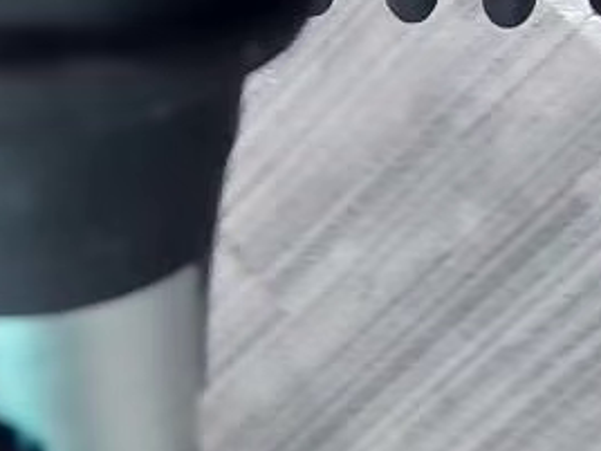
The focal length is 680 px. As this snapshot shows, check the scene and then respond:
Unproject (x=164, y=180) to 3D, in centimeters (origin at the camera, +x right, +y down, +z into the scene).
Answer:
(-1.2, -0.4, 6.6)

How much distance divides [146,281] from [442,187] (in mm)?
534

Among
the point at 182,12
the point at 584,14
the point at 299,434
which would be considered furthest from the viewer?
the point at 299,434

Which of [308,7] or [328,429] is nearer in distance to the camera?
[308,7]

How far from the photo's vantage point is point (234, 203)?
680mm

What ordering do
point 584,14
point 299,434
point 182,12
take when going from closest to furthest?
point 182,12 → point 584,14 → point 299,434

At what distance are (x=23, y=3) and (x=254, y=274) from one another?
63.0 cm

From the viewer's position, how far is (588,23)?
1.690 feet

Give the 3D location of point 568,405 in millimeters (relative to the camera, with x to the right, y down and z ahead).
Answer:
(225, 151, 566)

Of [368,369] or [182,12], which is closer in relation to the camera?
[182,12]

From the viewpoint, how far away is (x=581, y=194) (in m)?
0.536

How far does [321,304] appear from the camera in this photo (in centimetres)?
65.0

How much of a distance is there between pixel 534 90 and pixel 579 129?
4.9 centimetres

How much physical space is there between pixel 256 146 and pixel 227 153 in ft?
1.957

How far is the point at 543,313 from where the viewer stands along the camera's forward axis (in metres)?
0.563

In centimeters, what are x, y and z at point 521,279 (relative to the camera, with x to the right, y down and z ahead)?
(18.8, 4.6, 56.6)

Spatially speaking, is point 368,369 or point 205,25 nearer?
point 205,25

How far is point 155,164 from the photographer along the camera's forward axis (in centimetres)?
6.4

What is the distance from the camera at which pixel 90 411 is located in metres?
0.075

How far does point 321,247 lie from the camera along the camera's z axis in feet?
2.111

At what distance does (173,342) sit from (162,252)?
12 millimetres

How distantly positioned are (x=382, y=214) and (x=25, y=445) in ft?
1.795

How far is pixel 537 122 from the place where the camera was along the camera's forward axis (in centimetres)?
54.3
